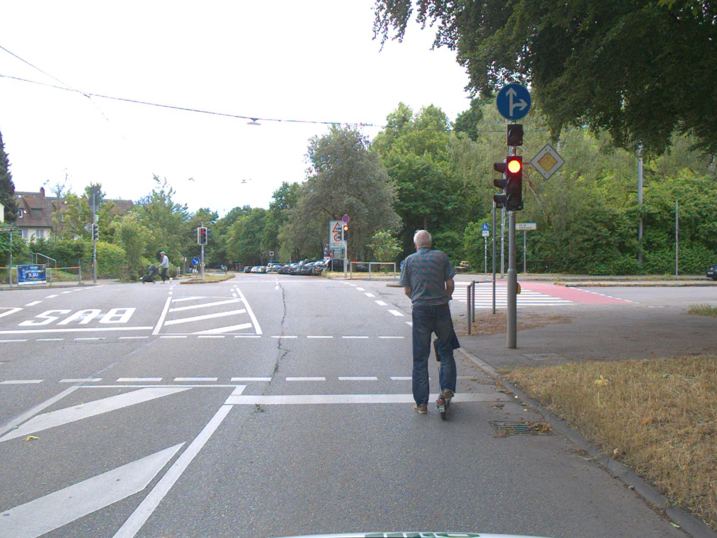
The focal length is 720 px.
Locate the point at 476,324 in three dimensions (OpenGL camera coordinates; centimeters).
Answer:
(269, -121, -1643)

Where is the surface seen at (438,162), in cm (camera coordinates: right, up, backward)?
(772, 982, -6958)

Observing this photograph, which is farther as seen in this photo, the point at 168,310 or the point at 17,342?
the point at 168,310

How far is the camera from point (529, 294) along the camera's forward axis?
2685 centimetres

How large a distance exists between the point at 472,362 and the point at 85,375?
5.49m

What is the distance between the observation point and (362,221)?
50.9 metres

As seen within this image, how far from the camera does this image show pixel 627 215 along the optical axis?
42298 mm

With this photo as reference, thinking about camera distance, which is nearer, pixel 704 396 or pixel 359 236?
pixel 704 396

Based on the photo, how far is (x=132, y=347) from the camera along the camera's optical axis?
41.0 feet

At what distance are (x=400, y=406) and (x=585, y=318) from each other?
1070 cm

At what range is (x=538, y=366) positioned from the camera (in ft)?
31.1

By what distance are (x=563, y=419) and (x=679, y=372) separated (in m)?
1.68

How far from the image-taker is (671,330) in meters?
13.9

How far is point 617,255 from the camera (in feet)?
138

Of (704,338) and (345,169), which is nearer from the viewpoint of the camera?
(704,338)

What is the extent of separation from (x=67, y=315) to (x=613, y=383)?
15.6m

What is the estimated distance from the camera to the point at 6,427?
22.1 ft

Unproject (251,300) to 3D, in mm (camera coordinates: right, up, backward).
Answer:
(-3458, -953, -23450)

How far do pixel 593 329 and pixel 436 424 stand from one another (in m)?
8.53

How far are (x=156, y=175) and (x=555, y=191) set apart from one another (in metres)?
35.2

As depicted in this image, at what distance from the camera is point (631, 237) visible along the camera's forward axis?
44891 millimetres

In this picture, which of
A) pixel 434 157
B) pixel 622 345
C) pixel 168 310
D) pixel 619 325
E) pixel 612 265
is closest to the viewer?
pixel 622 345

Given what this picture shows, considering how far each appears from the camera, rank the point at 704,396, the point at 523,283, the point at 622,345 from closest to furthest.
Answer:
the point at 704,396 → the point at 622,345 → the point at 523,283
